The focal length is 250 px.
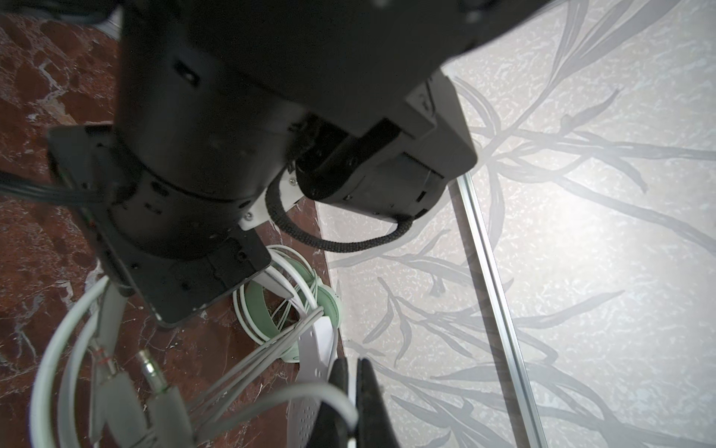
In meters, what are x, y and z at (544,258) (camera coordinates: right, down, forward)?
(0.407, 0.063, 0.522)

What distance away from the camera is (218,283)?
0.443 feet

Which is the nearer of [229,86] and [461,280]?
[229,86]

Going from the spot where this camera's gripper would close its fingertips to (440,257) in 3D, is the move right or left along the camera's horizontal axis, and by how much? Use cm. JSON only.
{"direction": "right", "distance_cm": 22.2}

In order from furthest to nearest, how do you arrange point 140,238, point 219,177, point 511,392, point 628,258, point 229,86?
point 511,392, point 628,258, point 140,238, point 219,177, point 229,86

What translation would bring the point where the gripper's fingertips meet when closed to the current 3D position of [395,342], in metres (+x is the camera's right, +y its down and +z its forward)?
(0.122, 0.230, 0.554)

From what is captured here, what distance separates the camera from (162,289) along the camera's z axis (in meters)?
0.116

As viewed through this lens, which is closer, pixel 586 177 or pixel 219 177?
pixel 219 177

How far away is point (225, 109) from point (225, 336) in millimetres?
403

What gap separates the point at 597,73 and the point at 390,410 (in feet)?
2.731

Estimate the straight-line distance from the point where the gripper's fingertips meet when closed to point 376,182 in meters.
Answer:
0.070

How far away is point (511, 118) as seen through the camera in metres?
0.556

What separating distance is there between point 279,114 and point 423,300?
624mm

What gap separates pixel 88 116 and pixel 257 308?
315mm

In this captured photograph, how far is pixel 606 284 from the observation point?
0.480 meters

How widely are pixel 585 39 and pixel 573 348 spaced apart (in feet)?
1.886

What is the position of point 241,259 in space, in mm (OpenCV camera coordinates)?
(-62, 18, 146)

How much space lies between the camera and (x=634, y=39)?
473 millimetres

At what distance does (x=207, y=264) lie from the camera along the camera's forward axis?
0.135 metres

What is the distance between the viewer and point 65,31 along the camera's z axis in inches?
11.85

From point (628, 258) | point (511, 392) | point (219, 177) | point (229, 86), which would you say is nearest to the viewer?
point (229, 86)

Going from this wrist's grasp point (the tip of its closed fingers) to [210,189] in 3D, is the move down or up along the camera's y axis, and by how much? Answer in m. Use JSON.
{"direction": "up", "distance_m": 0.062}

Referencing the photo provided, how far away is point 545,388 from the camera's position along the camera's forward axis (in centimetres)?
51.2

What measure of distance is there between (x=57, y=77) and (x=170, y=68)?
387 mm

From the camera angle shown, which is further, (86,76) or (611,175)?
(611,175)

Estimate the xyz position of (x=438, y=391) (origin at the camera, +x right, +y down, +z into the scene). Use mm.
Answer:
(214, 368, 600)

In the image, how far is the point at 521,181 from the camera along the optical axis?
54.4 centimetres
